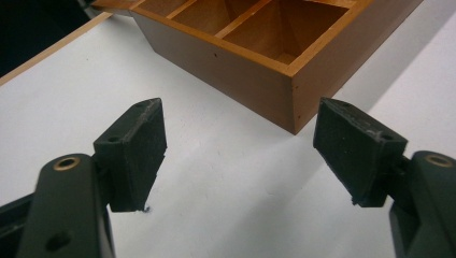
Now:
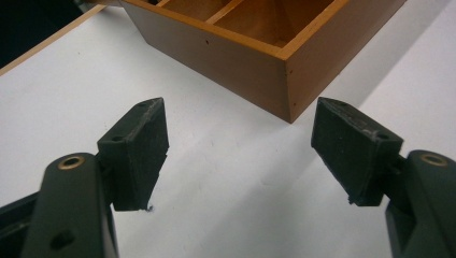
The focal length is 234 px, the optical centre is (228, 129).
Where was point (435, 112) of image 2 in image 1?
[434, 127]
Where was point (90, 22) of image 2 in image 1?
[99, 28]
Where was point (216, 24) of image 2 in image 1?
[225, 38]
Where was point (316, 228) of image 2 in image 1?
[319, 238]
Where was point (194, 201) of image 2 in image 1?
[200, 209]
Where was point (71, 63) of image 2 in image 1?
[79, 70]
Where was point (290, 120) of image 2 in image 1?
[294, 132]
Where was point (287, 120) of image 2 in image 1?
[291, 132]
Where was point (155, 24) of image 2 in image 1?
[164, 35]
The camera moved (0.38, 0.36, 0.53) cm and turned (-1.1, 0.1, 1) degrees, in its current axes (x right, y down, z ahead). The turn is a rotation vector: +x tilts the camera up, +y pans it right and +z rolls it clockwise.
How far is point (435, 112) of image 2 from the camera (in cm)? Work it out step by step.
Same point in image 1: (434, 127)
Lens distortion: small
Without the rotation = (434, 127) rotated by (1.1, -0.1, -1) degrees = (433, 119)
Shift in y = 119 − 112 = 7 px, too small to triangulate
Estimated depth ≈ 12.7 cm
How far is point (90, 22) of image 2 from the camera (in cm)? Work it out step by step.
Same point in image 1: (99, 28)
Lens distortion: small
Without the rotation = (99, 28) rotated by (1.1, -0.1, -1) degrees = (96, 25)
Shift in x = 96 − 90 = 6 px, too small to triangulate
Estimated depth ≈ 33.9 cm
